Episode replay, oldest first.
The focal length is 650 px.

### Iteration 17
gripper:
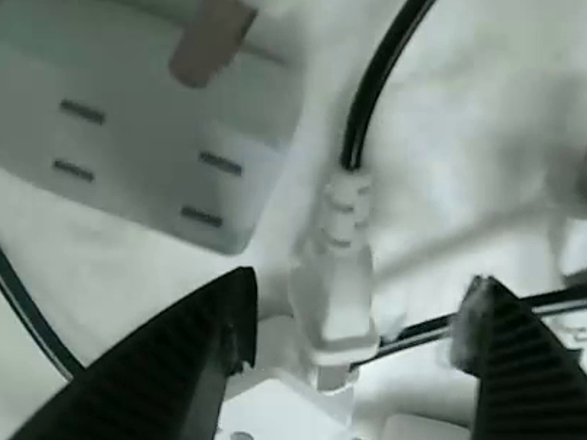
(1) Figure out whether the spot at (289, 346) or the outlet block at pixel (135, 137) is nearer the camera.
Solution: outlet block at pixel (135, 137)
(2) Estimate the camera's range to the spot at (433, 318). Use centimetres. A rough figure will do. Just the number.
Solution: 13

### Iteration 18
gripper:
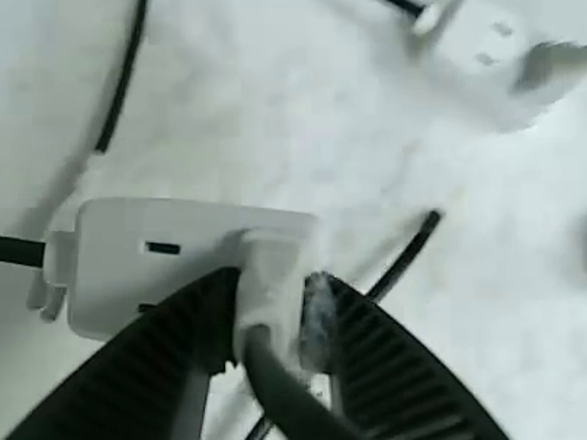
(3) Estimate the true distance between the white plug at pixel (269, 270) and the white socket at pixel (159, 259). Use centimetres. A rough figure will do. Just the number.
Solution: 3
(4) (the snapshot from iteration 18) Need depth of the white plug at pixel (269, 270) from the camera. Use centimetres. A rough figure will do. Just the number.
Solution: 12
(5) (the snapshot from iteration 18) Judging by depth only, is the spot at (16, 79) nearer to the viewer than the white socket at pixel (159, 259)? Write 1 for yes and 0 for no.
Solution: 0
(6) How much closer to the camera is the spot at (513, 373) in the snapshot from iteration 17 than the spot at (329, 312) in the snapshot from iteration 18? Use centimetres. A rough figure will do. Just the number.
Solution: 2
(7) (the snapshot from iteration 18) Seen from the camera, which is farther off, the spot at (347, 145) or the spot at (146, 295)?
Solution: spot at (347, 145)
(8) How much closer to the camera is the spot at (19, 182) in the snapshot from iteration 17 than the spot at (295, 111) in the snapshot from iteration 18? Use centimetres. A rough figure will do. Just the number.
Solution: 10
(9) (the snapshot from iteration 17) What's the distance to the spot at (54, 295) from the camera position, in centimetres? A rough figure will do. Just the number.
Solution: 16
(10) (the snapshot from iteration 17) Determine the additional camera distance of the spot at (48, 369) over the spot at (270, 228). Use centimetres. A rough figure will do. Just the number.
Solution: 5
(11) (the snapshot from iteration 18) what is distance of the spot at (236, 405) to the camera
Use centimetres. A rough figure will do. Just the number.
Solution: 21
